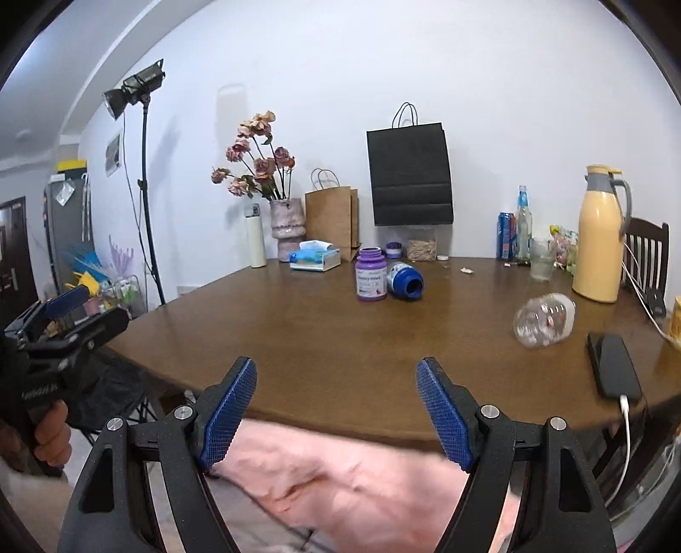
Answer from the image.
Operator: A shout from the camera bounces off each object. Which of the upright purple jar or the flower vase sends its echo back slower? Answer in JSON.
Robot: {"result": "the flower vase"}
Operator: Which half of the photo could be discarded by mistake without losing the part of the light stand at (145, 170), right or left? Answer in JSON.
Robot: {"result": "right"}
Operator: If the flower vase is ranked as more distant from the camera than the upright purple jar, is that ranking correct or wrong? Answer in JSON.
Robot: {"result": "correct"}
